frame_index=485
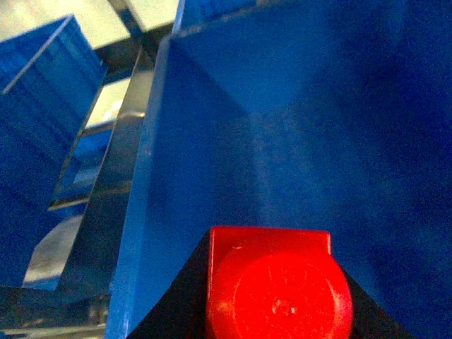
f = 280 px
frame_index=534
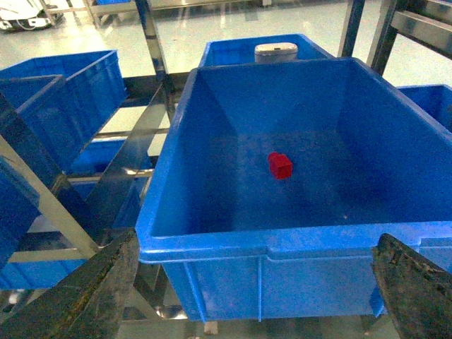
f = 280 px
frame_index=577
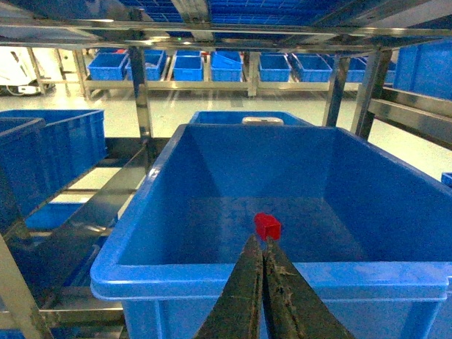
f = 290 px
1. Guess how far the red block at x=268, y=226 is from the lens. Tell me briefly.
51.6 cm, roughly.
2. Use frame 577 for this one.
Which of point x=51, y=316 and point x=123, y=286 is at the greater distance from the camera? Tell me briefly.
That's point x=51, y=316.
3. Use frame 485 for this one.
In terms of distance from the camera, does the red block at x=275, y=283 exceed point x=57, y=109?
nope
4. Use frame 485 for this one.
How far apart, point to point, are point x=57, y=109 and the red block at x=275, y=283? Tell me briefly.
The distance is about 68.5 cm.
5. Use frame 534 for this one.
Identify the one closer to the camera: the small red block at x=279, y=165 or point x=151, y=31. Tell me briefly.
Closer: the small red block at x=279, y=165
